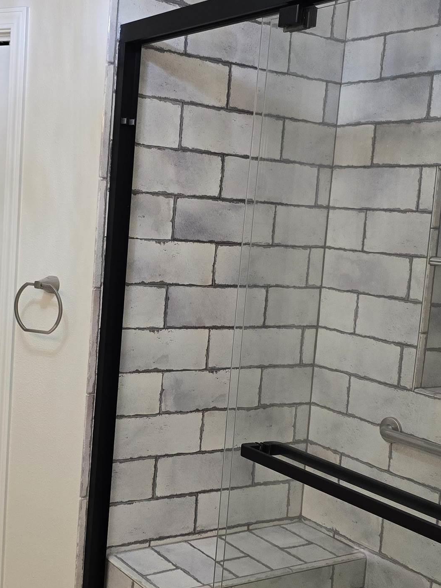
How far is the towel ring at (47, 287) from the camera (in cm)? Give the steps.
Opposite edges: (47, 276), (47, 334)
Actual span ≈ 16.7 cm
Apparent span = 334 - 276 = 58 px
Focal length ≈ 860 px
Distance from the camera = focal length * actual span / apparent span = 860 * 16.7 / 58 = 247.6 cm
